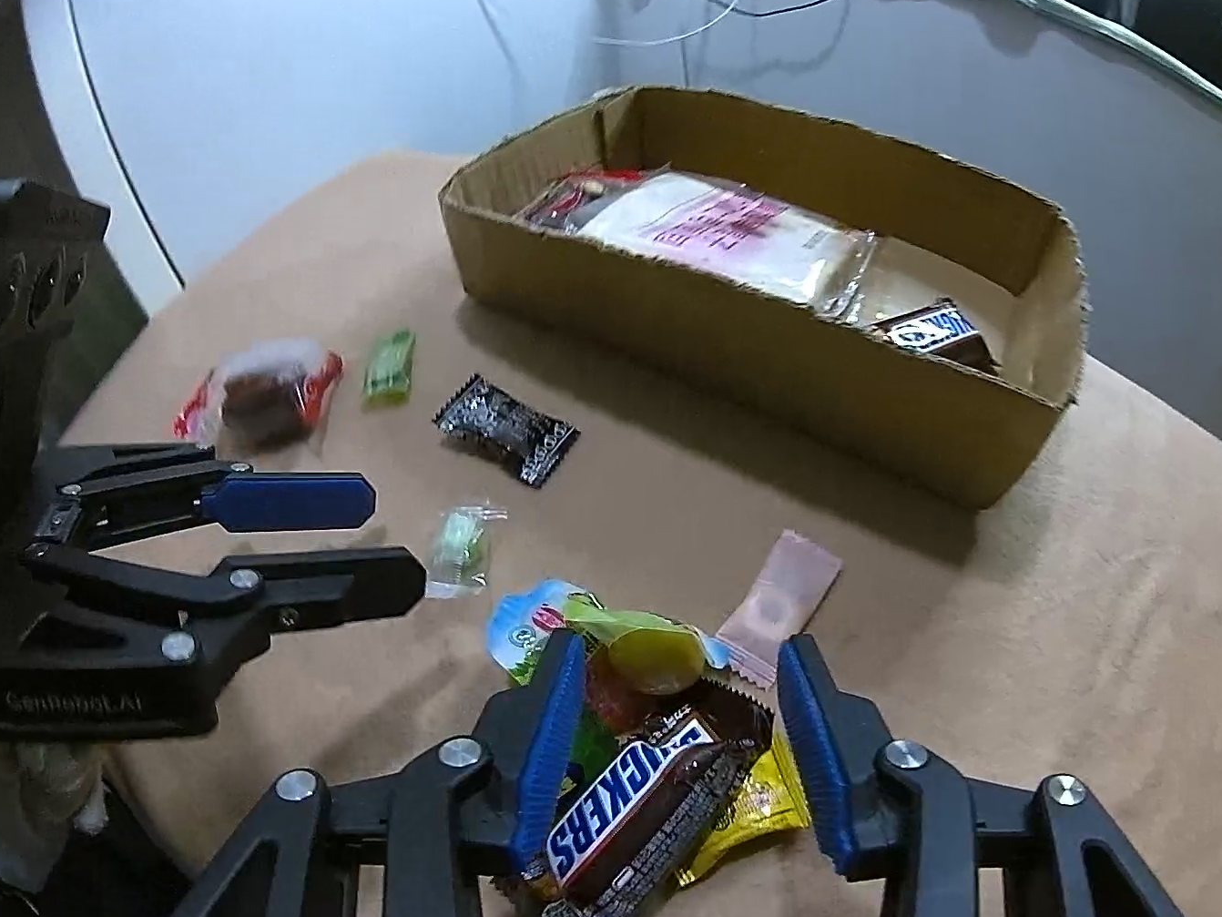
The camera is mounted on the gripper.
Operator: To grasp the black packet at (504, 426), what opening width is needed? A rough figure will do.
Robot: Something like 2 cm.
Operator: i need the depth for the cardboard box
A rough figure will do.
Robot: The cardboard box sits about 18 cm away.
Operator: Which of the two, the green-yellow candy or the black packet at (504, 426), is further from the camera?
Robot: the black packet
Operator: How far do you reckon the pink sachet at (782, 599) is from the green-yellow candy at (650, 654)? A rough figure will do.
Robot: Straight line: 5 cm.
